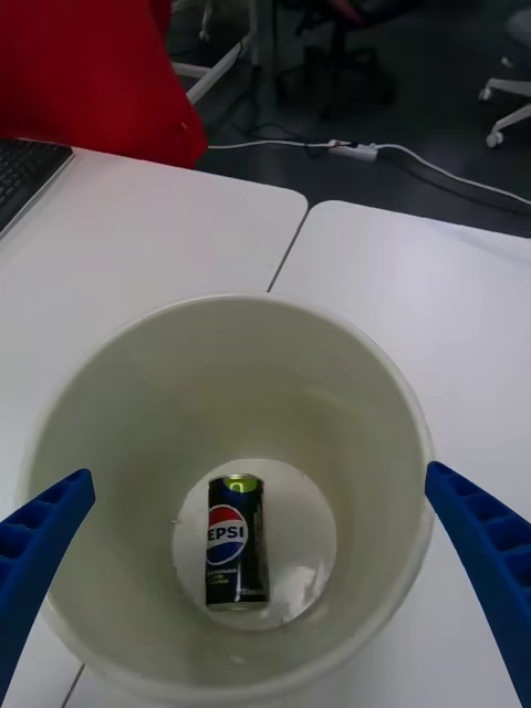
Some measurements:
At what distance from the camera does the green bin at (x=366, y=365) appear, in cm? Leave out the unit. 25.3
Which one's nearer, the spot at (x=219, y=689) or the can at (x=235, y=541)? spot at (x=219, y=689)
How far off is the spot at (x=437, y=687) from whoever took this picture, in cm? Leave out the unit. 33.9
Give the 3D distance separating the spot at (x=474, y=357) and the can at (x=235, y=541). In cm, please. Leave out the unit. 33.6
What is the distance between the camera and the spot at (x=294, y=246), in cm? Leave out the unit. 61.7
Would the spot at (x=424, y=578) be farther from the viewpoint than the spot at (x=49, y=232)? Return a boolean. false
